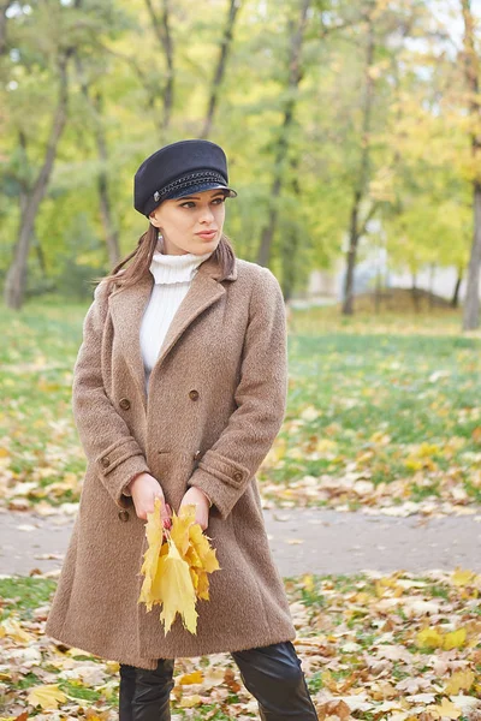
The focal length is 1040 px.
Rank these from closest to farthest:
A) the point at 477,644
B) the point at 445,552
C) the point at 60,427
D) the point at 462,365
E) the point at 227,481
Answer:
1. the point at 227,481
2. the point at 477,644
3. the point at 445,552
4. the point at 60,427
5. the point at 462,365

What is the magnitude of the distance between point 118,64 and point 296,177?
21.6 ft

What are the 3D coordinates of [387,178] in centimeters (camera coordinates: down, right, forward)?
(-411, 332, 2347)

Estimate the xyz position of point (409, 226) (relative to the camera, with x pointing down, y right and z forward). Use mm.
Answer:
(-4371, 5508, 33906)

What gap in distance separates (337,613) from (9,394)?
748 centimetres

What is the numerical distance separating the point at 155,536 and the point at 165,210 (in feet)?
3.14

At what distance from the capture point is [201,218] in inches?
117

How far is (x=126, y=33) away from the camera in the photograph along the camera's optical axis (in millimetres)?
29594

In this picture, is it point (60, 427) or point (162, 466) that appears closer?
point (162, 466)

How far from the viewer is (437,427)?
30.5ft

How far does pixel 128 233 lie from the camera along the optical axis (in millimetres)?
34031

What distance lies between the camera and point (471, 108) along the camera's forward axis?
20.4m

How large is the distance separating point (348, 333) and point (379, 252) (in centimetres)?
1661

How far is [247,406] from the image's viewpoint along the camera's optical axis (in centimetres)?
291

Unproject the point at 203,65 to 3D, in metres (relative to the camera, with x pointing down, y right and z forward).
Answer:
(-9.97, -1.24, 35.12)

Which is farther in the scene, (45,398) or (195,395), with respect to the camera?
(45,398)

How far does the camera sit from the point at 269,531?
7.11 metres

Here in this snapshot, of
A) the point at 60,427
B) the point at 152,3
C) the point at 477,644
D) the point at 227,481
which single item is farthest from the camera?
the point at 152,3

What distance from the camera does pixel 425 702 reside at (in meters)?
3.96

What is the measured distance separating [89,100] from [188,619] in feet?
96.4

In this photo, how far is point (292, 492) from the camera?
8.25 meters

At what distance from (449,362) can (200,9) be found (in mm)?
19053

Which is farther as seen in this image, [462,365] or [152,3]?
[152,3]
